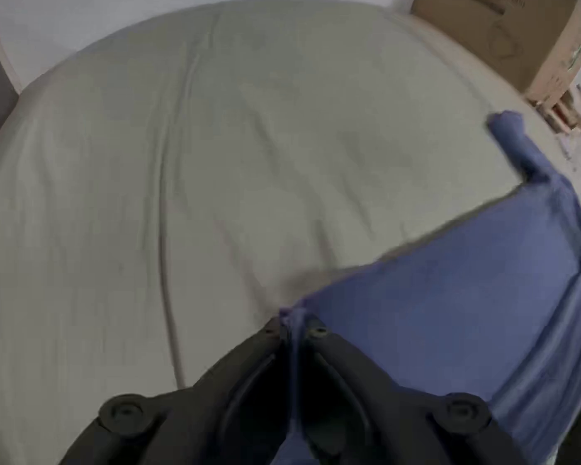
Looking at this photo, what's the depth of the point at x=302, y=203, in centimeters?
Approx. 16.3 centimeters
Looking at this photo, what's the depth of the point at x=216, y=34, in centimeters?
Approx. 27.0 centimeters
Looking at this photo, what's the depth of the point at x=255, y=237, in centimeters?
Approx. 15.0 centimeters
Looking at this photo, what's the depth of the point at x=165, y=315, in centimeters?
Approx. 12.4 centimeters
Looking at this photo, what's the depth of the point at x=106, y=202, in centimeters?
Approx. 14.7 centimeters
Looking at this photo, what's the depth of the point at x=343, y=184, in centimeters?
Approx. 17.3 centimeters
